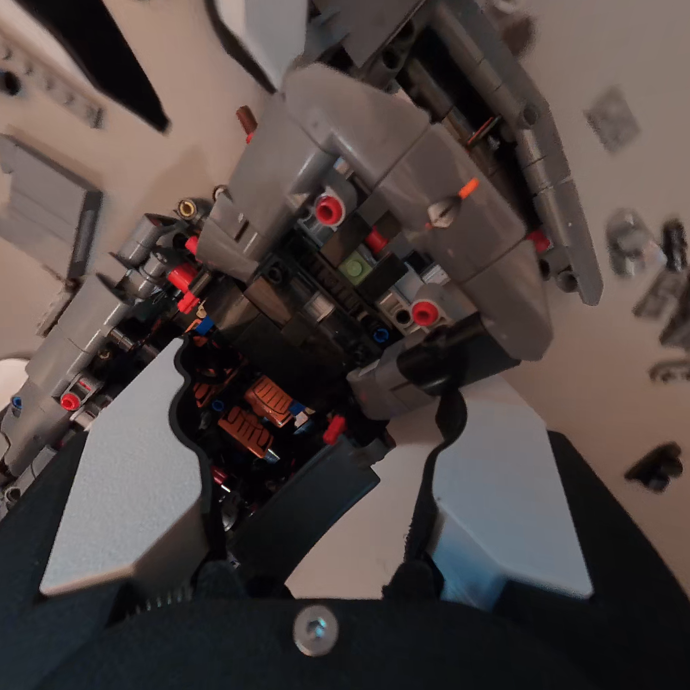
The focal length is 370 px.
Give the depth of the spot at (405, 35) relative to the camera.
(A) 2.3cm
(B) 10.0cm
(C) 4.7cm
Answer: (B) 10.0cm
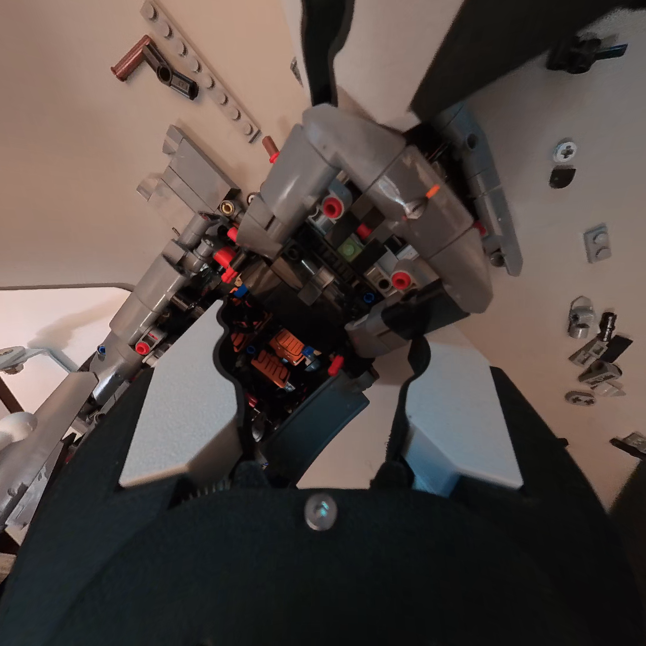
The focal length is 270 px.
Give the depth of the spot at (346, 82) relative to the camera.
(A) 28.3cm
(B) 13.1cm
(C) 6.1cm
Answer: (C) 6.1cm
